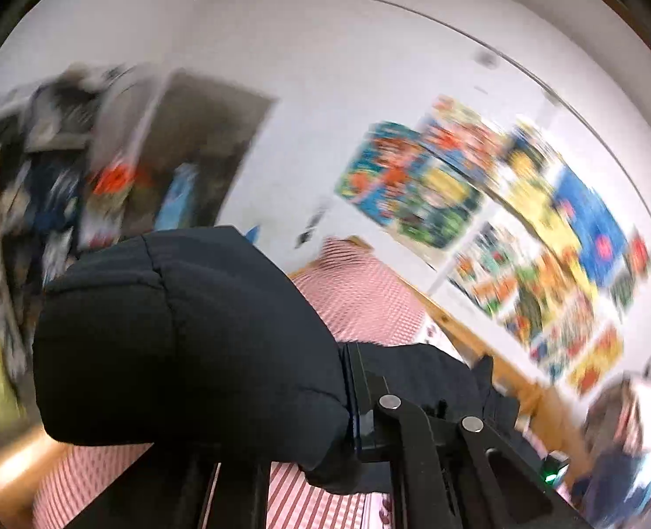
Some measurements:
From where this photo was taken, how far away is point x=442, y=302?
Roughly 100 centimeters
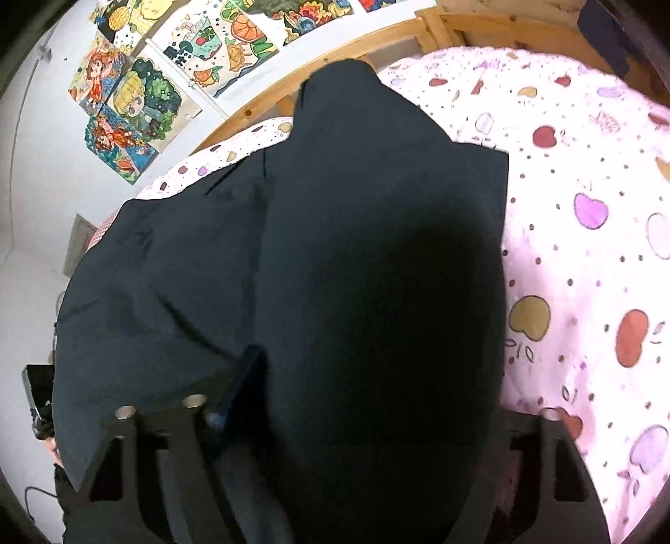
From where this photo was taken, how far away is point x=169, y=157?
Roughly 74 centimeters
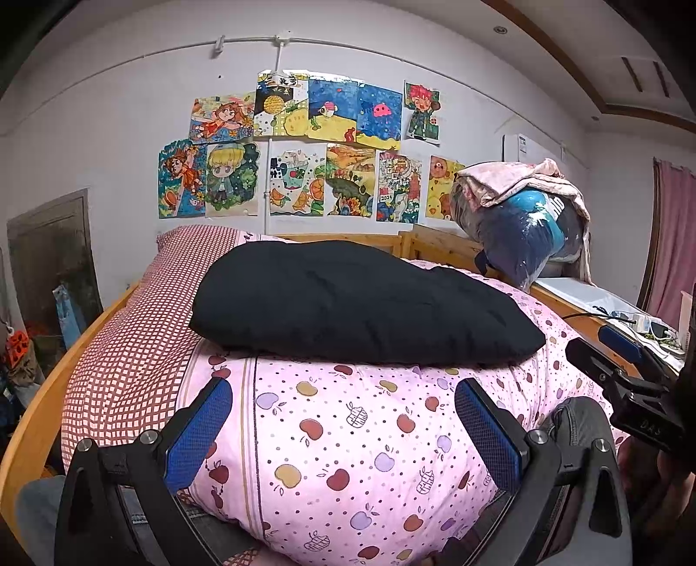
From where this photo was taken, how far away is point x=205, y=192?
Roughly 106 centimeters
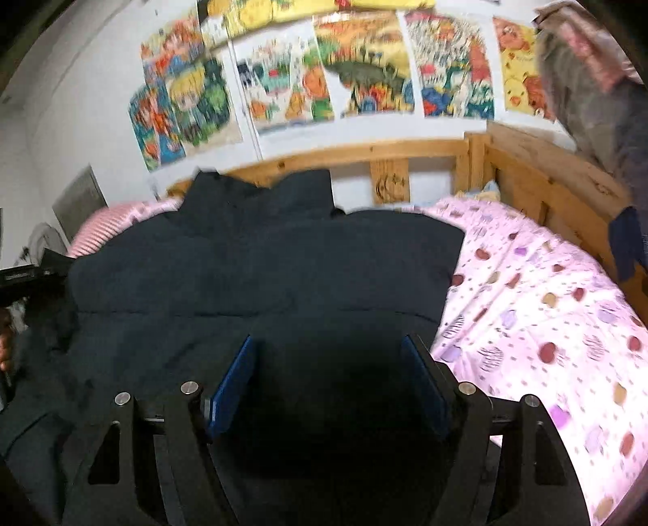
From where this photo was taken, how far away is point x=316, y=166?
Roughly 71 centimeters
